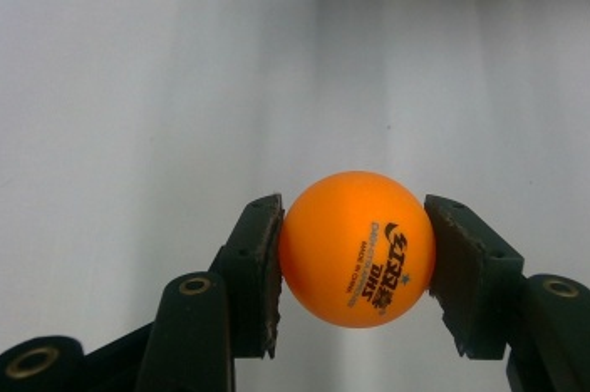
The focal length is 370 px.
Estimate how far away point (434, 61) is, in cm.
20.9
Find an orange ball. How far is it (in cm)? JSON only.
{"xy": [357, 242], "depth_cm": 6.9}
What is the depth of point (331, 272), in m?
0.070
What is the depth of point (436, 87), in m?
0.204
